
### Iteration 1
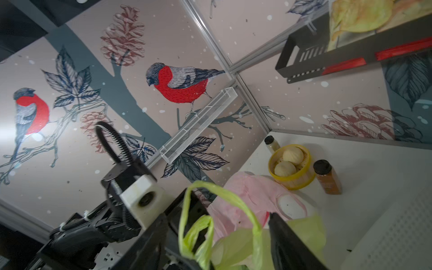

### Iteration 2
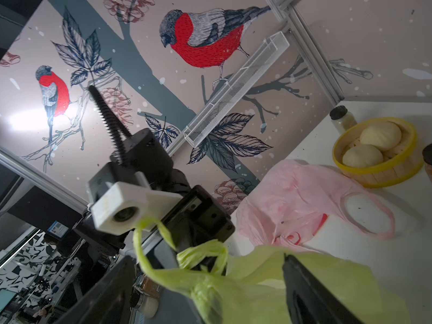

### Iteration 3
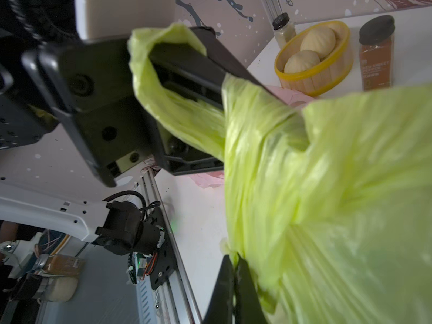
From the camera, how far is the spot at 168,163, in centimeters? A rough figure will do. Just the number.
11

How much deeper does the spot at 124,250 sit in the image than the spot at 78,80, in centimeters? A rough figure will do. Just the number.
32

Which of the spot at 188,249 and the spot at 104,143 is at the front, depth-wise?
spot at 104,143

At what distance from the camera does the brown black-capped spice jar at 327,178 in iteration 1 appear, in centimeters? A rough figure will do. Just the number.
43

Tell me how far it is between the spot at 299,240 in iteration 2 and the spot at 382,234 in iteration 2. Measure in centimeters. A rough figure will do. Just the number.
17

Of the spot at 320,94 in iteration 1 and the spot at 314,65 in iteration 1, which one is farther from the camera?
spot at 320,94 in iteration 1

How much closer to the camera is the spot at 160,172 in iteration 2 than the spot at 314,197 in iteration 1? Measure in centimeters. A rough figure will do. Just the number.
25

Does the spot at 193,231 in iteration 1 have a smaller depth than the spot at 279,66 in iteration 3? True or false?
true

